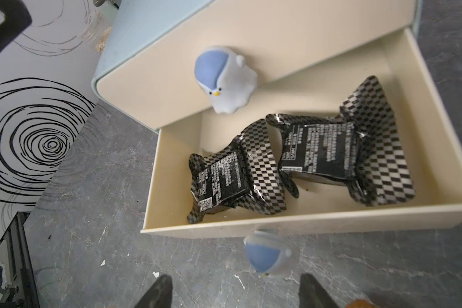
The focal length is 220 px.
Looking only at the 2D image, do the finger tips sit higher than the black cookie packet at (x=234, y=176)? no
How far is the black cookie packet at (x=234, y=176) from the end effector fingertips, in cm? 7.9
